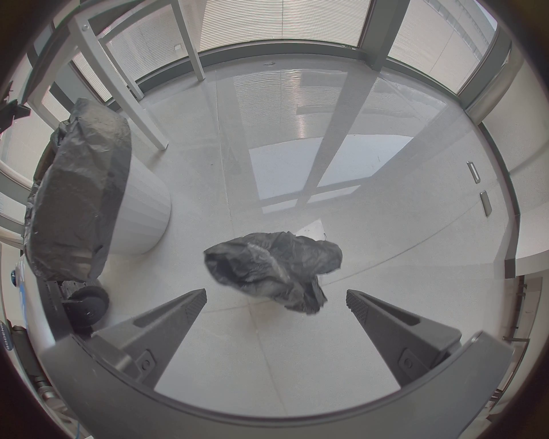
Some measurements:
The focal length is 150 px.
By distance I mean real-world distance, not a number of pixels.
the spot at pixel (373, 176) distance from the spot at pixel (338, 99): 12.0 in.
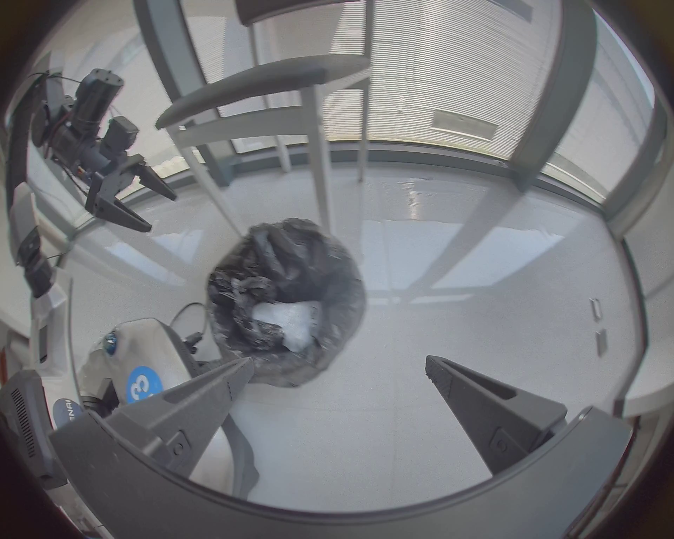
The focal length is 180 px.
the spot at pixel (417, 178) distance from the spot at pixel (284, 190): 22.1 in.
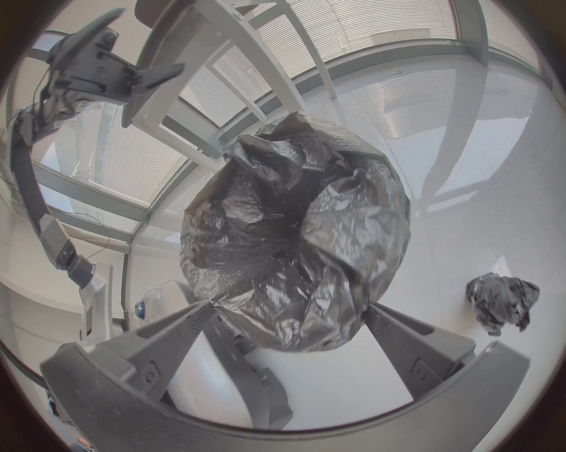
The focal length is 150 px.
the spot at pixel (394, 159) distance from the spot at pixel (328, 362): 20.1 in.
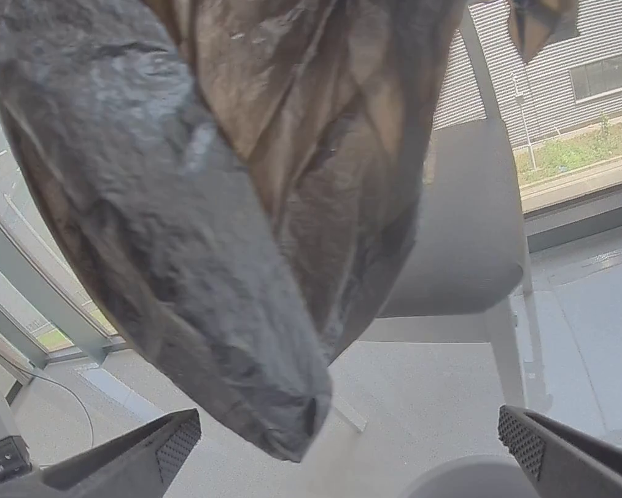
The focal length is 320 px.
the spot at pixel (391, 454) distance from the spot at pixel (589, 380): 16.0 in.
